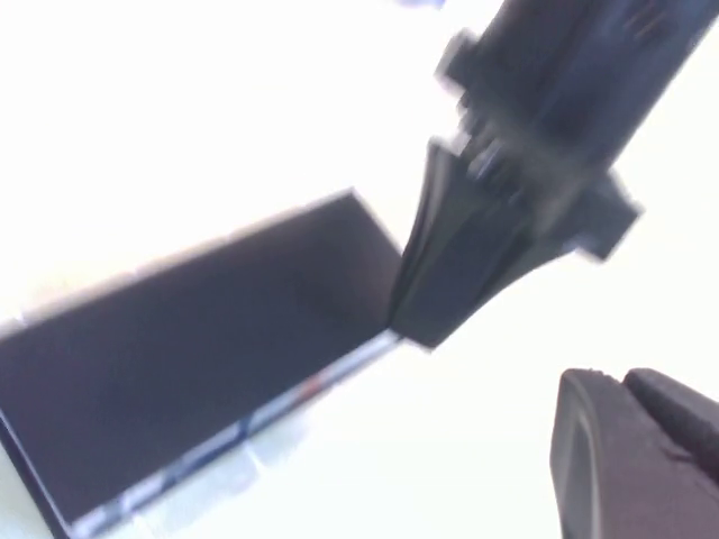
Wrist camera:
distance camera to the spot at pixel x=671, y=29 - 7.1 in
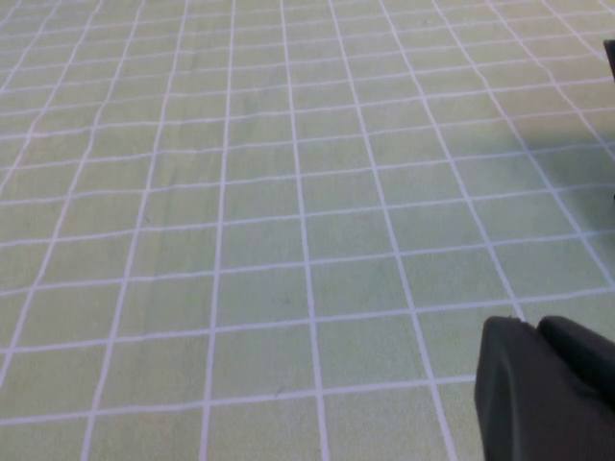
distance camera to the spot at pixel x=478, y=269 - 11.8 in
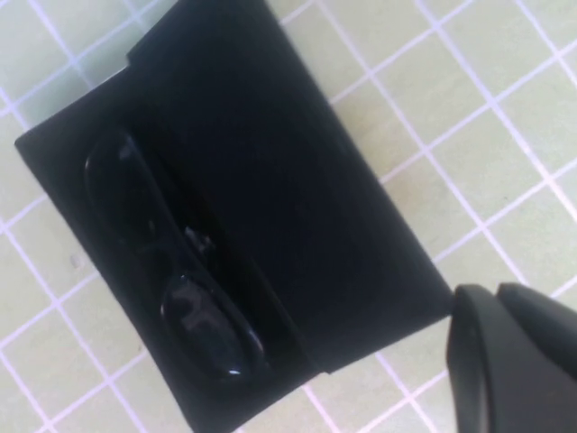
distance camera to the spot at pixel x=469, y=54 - 10.9 in
